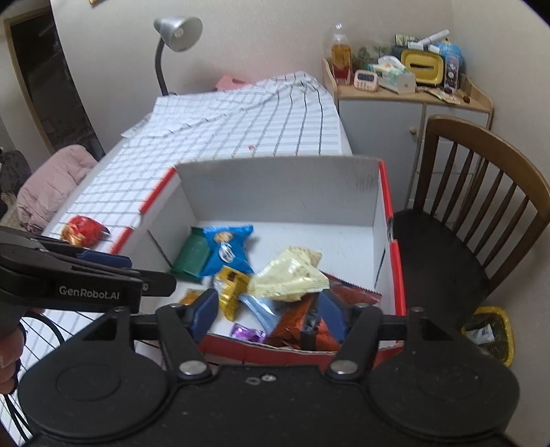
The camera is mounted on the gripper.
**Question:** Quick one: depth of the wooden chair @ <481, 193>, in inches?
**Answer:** 22.6

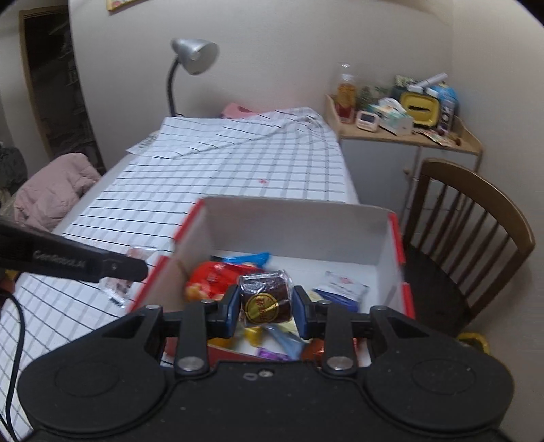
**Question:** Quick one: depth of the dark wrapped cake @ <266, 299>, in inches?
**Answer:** 5.3

